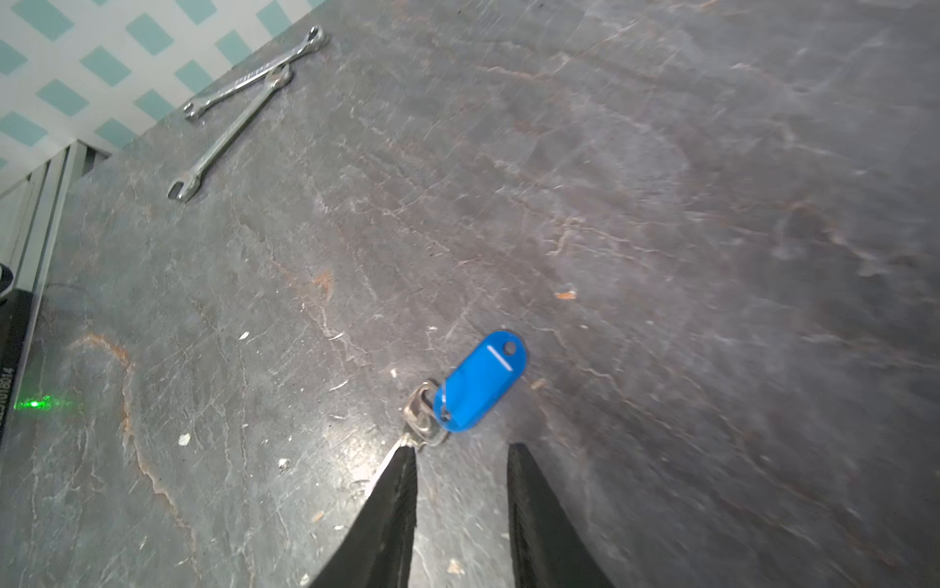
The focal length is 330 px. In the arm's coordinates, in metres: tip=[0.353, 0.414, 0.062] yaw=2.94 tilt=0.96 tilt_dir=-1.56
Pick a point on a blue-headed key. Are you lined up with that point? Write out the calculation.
Blue-headed key: at (491, 368)
Going straight down, the gripper lands at: (491, 465)
Gap right in the image ≈ 0.003 m
Gap up in the image ≈ 0.036 m
Image right, in the arm's axes = (cos(yaw), sin(yaw)) = (cos(2.94), sin(2.94)) = (-0.980, 0.200)
Image up, in the arm's axes = (-sin(yaw), cos(yaw)) = (-0.200, -0.980)
Move = gap right × image right + gap up × image up = 0.003 × (-0.980, 0.200) + 0.036 × (-0.200, -0.980) = (-0.010, -0.035) m
Goal = tip + move = (0.353, 0.414) + (-0.010, -0.035) = (0.343, 0.379) m
Distance to move = √((-0.010)² + (-0.035)²) = 0.036 m
Lined up (within 0.02 m)? 0.036 ≥ 0.02, so no
